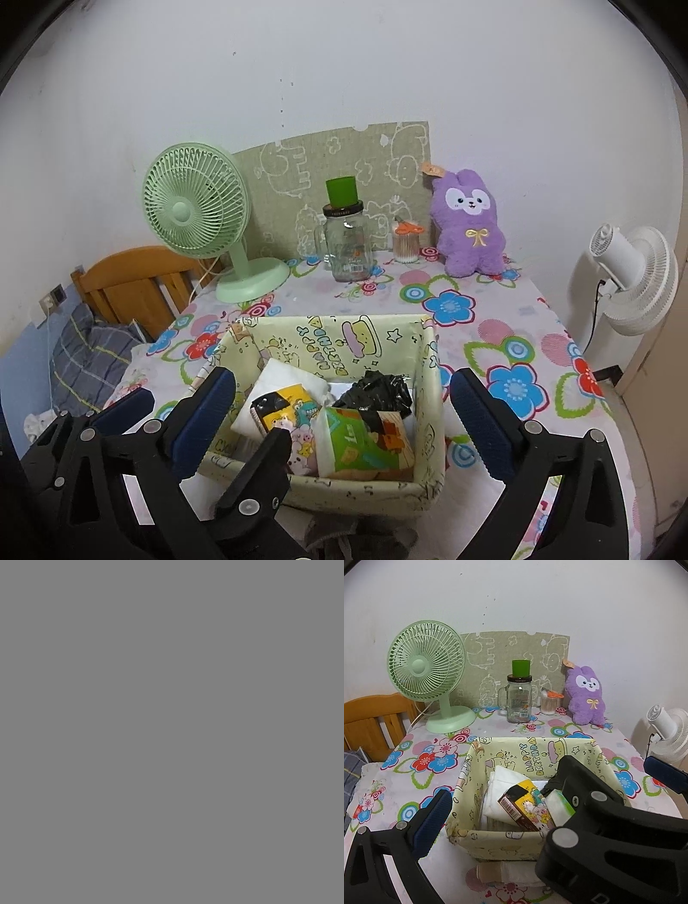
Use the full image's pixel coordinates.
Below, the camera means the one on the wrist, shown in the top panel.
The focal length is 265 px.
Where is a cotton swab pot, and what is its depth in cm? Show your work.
Location: (407, 245)
Edge pixels: (392, 237), (419, 244)
Span in the image = √((419 − 392)² + (244 − 237)²) = 28 px
True span ≈ 5.5 cm
Depth = focal length × true span / span in the image = 265 × 5.5 / 28 = 52.1 cm
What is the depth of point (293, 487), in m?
0.116
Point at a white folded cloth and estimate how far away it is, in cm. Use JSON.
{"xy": [280, 379], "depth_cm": 24.1}
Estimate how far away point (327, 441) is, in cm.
16.5
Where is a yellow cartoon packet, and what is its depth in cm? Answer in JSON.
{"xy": [287, 405], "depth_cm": 19.8}
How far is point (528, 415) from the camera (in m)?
0.203
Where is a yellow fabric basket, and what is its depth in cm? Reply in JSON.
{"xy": [340, 340], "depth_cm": 24.5}
